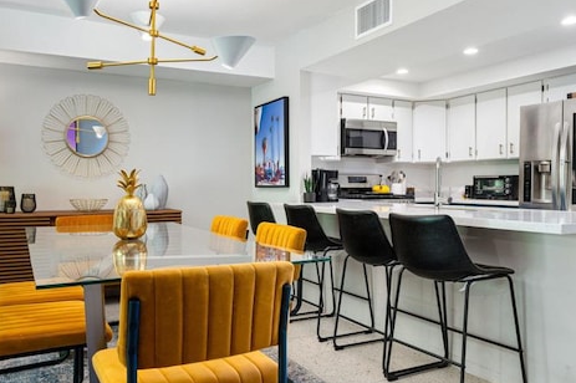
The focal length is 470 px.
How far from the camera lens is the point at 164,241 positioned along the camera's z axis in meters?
2.57

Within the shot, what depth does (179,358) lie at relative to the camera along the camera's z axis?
4.42ft

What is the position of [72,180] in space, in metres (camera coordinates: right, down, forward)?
(-2.07, -0.10, 4.48)

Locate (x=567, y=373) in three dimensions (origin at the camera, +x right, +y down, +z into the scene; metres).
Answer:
(1.35, 0.88, 2.36)

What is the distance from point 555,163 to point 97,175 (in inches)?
167

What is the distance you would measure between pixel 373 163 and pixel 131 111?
3.18m

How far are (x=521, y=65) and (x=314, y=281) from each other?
9.92 feet

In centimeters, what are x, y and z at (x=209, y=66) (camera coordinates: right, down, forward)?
(-75, -120, 449)

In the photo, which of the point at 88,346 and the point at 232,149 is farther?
the point at 232,149

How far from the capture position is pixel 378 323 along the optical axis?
3564 millimetres

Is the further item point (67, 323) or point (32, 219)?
point (32, 219)

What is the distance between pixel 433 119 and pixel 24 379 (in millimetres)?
5239

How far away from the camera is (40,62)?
13.7 feet

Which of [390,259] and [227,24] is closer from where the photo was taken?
[390,259]

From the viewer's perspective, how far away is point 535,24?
3232 mm

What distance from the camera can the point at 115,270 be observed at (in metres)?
1.68

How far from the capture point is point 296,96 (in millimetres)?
4516

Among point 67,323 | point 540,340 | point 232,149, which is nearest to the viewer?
point 67,323

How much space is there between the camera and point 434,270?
8.05ft

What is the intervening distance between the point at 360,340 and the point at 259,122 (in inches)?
104

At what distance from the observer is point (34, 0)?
3.52m

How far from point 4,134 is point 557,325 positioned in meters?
4.46

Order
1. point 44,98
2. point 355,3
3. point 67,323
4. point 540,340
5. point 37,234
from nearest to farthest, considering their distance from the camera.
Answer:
point 67,323 < point 540,340 < point 37,234 < point 355,3 < point 44,98
